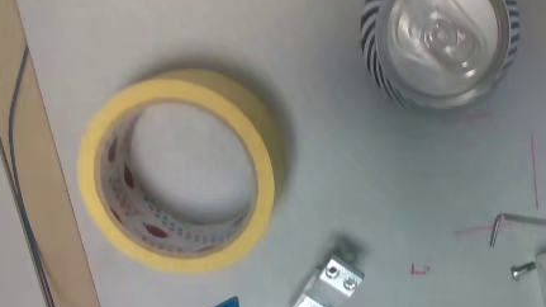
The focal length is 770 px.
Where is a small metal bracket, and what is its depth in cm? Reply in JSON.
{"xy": [336, 282], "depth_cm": 43.0}
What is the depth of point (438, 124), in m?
0.429
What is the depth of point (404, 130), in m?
0.430
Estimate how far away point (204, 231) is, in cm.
43.7
